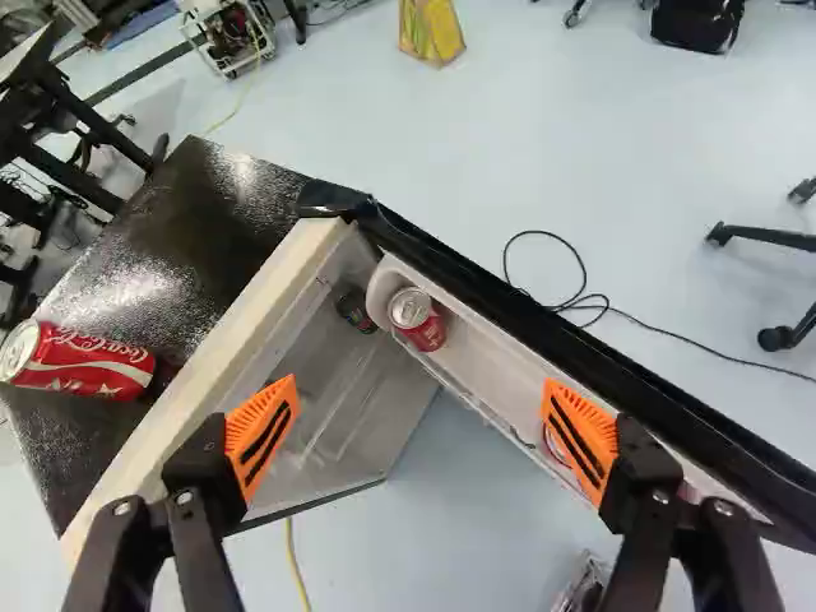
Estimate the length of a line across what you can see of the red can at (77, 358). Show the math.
True size ≈ 5.7 cm
Opposite edges: (73, 393), (81, 335)
Apparent size = √((81 − 73)² + (393 − 335)²) = 59 px
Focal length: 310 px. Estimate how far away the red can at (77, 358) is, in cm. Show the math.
Depth = focal length × true size / apparent size = 310 × 5.7 / 59 = 29.9 cm
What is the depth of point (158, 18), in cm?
340.1
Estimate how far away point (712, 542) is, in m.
0.093
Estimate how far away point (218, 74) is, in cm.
241.8
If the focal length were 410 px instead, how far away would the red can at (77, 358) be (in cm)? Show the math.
Depth = focal length × true size / apparent size = 410 × 5.7 / 59 = 39.6 cm
